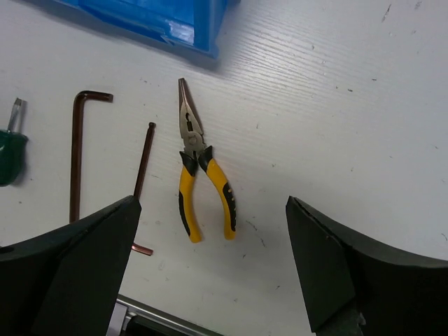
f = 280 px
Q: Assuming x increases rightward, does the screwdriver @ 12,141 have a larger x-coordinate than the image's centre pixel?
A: no
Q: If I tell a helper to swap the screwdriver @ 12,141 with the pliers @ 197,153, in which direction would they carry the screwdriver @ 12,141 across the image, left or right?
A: right
